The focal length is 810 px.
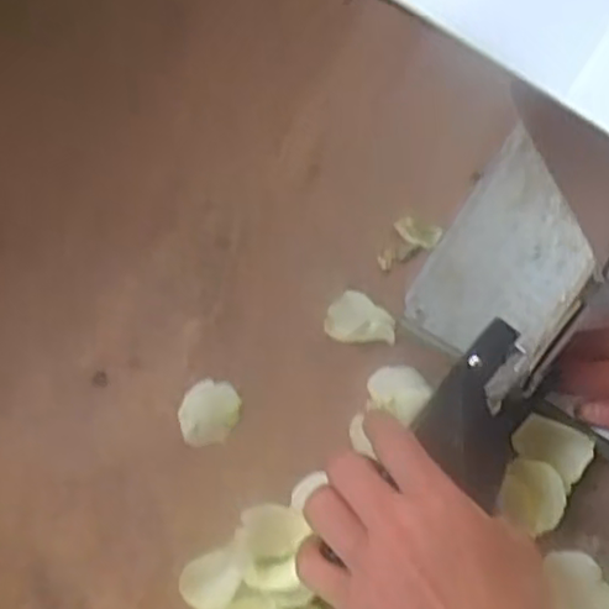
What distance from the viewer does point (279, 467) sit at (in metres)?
0.477

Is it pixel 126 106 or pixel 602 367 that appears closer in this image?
pixel 602 367

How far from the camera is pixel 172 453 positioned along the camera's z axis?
480mm

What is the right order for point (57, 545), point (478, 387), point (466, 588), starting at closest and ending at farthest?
point (466, 588)
point (478, 387)
point (57, 545)

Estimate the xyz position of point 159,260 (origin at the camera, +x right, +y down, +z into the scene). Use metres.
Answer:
(-0.093, -0.029, 0.531)

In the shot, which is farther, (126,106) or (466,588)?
(126,106)

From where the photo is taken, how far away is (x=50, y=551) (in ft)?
1.540

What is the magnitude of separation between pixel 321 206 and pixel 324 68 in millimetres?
94

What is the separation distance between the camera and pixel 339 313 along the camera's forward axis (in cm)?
50.1

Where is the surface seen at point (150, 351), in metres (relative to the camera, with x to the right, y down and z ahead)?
(-0.095, 0.029, 0.505)

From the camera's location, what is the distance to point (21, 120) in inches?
21.96

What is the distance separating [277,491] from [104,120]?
27.8 cm

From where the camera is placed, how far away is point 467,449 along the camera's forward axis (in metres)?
0.423

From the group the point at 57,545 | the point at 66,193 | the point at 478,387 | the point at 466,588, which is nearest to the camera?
the point at 466,588

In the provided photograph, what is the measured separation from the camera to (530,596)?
36.1cm

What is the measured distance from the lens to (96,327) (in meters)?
0.514

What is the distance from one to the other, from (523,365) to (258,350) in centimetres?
16.2

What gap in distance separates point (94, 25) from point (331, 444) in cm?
31.3

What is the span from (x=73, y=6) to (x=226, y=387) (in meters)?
0.265

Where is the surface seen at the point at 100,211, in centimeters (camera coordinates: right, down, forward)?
(-13.4, -6.1, 54.4)

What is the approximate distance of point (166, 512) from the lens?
0.472 meters

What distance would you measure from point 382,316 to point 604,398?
0.452 ft

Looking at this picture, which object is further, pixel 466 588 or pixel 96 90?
pixel 96 90
